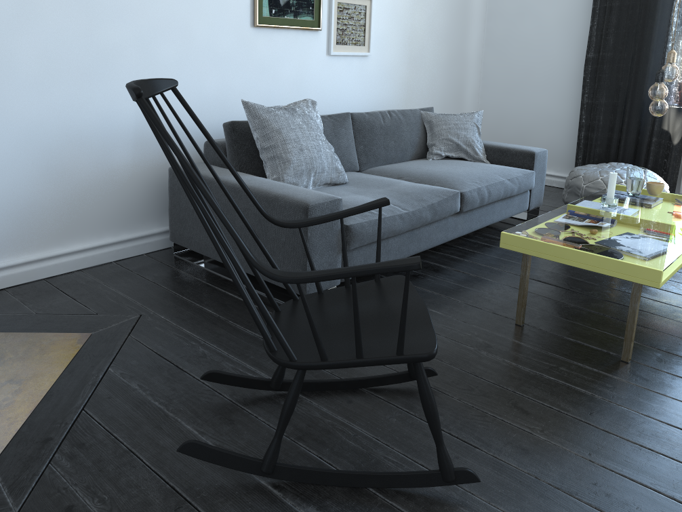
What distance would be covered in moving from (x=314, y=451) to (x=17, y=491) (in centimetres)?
75

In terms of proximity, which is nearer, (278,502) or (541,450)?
(278,502)

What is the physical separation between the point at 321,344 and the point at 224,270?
1619 mm

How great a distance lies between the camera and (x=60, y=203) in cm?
282

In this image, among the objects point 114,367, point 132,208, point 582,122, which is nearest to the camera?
point 114,367

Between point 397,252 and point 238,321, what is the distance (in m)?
0.89

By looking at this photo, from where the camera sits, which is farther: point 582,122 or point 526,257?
point 582,122

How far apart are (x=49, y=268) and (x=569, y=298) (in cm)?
245

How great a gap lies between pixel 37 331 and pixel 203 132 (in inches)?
47.2

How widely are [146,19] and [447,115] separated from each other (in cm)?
215

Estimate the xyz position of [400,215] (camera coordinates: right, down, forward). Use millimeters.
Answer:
(290, -194, 2883)

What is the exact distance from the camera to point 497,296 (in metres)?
2.83

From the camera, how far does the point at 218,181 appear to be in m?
1.70

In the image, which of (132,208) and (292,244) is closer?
(292,244)

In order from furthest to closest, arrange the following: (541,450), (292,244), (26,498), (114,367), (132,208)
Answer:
1. (132,208)
2. (292,244)
3. (114,367)
4. (541,450)
5. (26,498)

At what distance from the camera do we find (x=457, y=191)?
10.6ft

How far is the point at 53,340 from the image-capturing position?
228cm

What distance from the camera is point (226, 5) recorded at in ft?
10.5

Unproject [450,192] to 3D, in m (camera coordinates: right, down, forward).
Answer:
(0.59, -0.35, 3.22)

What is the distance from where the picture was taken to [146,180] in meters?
3.12

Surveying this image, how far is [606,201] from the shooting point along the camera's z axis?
2874mm

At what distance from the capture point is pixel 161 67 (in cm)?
301

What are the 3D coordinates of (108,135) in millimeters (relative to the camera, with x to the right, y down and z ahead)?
(-1146, -594, 2897)
